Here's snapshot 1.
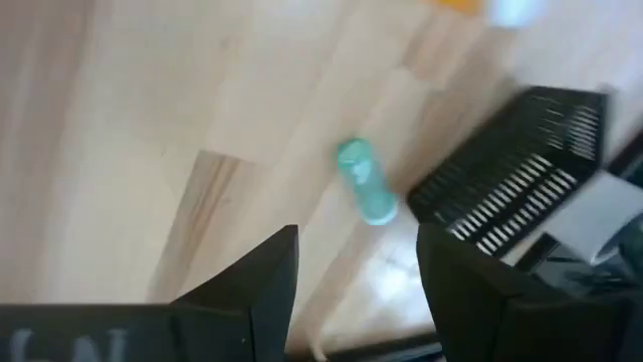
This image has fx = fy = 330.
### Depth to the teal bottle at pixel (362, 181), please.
Looks like 224 millimetres.

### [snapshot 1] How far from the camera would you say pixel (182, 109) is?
It's about 153 millimetres away.

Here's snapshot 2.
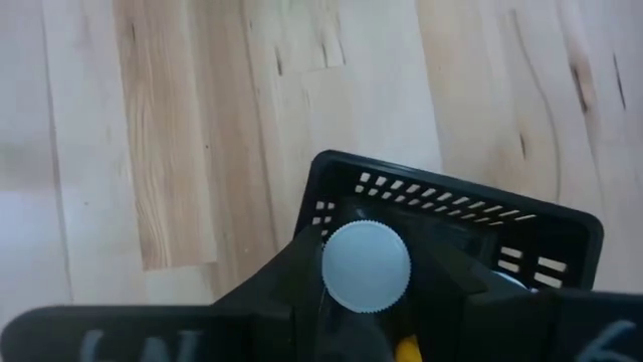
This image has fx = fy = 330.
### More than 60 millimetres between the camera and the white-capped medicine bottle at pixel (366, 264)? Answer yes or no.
Yes

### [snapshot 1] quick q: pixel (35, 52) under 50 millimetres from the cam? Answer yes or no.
No

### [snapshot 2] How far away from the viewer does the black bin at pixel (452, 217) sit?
Depth: 170 millimetres.

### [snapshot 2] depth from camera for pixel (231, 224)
183 millimetres from the camera.

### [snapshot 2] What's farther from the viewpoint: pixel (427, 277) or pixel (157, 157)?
Pixel (157, 157) is further away.

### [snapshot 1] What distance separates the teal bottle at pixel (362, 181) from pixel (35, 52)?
Close to 176 millimetres.

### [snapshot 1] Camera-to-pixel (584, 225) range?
Maybe 365 millimetres.

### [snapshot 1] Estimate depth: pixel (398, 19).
I'd say 177 millimetres.

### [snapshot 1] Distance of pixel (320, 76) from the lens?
176 millimetres.

